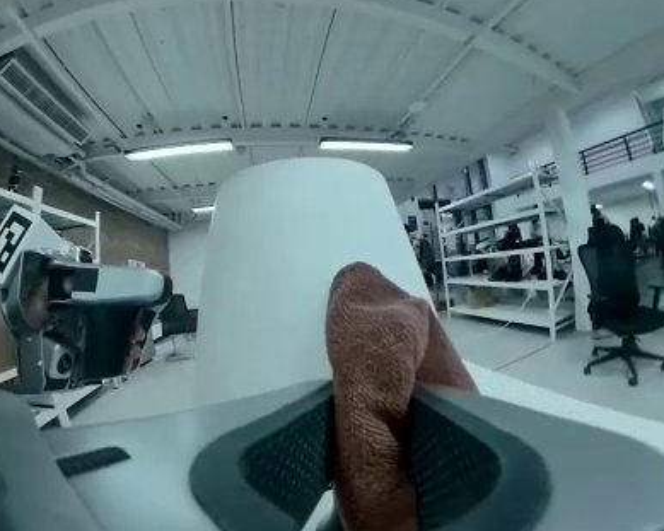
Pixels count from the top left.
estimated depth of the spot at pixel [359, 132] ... 3.32 metres
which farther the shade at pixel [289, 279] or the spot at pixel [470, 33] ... the spot at pixel [470, 33]
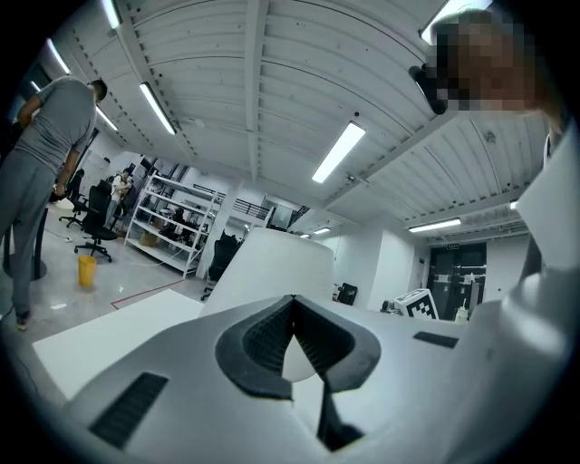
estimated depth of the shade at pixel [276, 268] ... 0.16 metres
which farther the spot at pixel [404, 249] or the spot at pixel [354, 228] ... the spot at pixel [354, 228]
